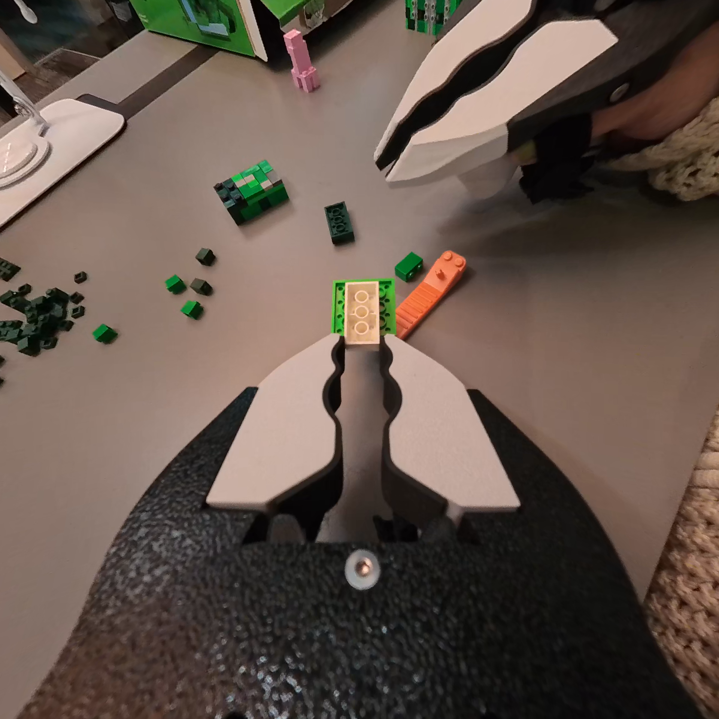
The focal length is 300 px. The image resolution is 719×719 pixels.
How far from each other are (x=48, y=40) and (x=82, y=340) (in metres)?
4.158

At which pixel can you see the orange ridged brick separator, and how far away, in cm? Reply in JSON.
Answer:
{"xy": [428, 296], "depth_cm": 18.1}

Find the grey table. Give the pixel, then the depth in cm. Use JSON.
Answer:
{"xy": [544, 350], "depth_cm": 16.3}

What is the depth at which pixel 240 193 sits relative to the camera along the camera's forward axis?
0.766 feet

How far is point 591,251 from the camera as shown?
183 millimetres

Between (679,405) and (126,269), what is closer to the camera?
(679,405)

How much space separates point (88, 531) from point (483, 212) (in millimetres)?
306

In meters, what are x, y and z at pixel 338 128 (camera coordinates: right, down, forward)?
(-0.019, -0.210, 0.275)

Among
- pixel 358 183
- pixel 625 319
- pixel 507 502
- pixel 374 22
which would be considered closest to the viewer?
pixel 507 502

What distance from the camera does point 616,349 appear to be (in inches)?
6.19

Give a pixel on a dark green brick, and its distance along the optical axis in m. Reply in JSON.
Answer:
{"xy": [339, 223], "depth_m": 0.217}

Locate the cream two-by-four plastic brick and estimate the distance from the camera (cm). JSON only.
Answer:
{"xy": [362, 314], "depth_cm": 14.3}

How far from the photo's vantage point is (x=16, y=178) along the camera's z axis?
31.6 centimetres

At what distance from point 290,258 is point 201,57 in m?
0.380

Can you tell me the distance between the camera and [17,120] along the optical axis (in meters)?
0.395

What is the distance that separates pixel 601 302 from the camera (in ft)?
0.554

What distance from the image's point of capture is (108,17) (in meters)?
2.300

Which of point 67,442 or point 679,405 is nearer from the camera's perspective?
point 679,405

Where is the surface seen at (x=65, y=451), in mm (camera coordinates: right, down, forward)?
(-180, 57, 185)

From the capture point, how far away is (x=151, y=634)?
4.3 centimetres

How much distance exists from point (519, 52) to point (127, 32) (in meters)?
3.340
